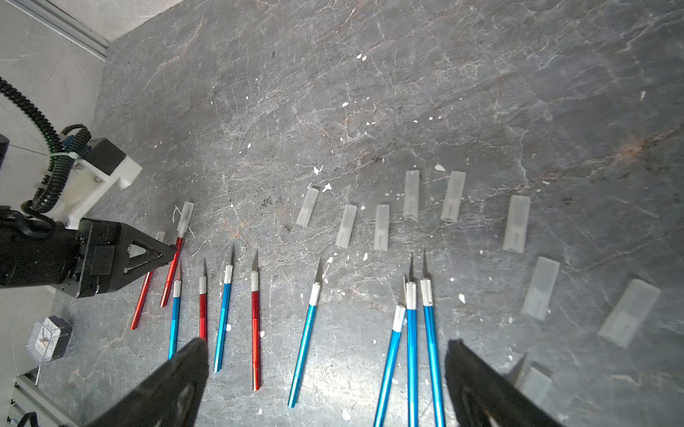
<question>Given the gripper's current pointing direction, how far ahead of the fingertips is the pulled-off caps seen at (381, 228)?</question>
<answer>~133 millimeters.</answer>
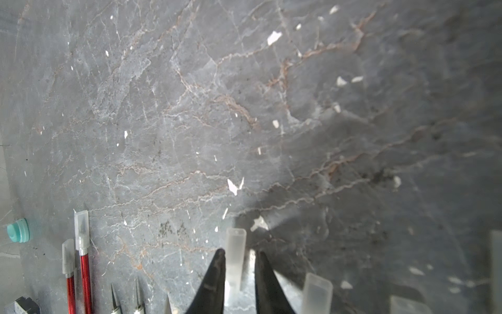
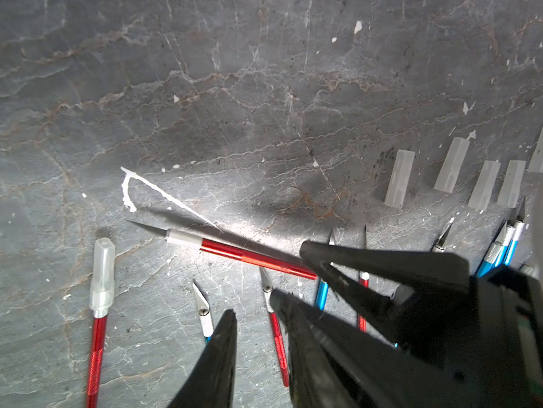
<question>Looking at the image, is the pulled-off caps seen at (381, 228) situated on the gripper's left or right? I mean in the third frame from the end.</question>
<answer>Right.</answer>
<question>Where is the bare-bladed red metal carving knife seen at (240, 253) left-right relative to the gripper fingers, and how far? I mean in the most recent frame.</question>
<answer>15 millimeters to the left.</answer>
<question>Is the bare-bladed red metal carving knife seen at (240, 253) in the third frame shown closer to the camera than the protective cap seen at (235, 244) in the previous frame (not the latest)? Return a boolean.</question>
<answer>False</answer>
